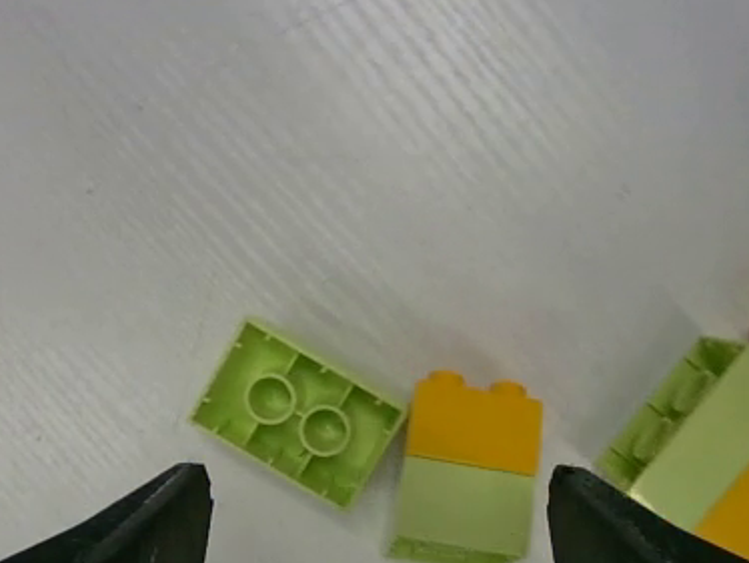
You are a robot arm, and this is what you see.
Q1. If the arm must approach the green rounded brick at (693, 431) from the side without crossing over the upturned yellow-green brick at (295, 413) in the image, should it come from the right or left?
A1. Right.

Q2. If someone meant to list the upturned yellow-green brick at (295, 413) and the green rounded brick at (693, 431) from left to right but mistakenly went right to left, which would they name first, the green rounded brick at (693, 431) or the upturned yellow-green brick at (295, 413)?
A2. The green rounded brick.

